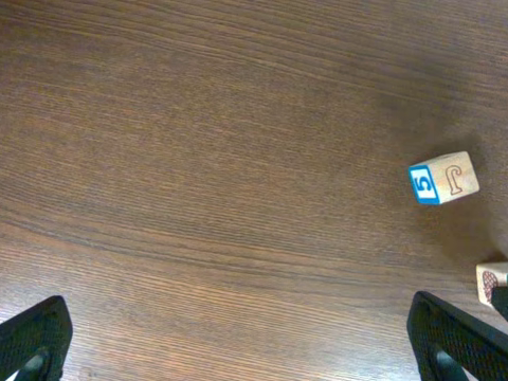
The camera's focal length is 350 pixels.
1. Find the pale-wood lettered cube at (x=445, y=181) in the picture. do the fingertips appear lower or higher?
lower
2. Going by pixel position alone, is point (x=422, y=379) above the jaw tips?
no
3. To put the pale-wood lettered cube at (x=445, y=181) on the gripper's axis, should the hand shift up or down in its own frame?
down
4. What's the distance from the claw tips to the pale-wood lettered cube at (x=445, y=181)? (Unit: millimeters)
roughly 208 mm
